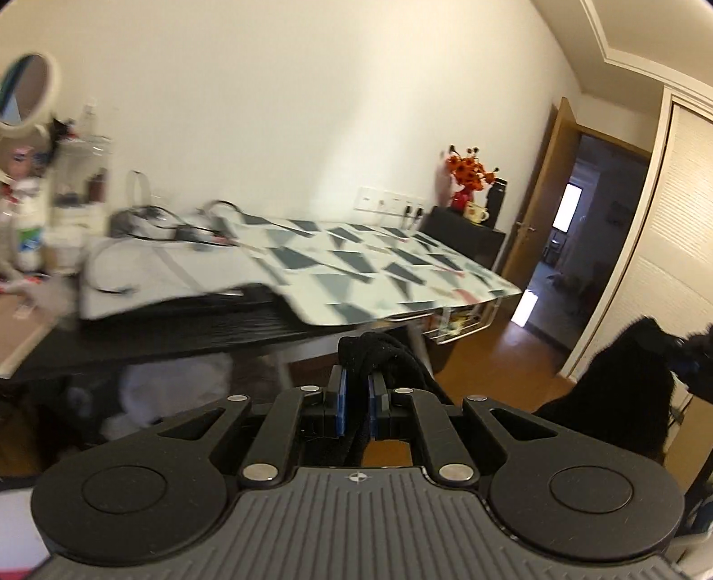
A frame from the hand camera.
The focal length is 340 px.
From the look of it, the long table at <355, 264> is 882 mm from the camera.
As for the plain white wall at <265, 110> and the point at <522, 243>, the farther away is the point at <522, 243>.
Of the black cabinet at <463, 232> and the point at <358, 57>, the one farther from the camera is the black cabinet at <463, 232>.
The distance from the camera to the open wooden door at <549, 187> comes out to 2239 mm.
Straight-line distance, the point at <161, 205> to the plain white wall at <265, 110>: 425 mm.
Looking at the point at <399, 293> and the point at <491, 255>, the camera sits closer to the point at <399, 293>.
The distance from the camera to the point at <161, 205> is 845 mm.
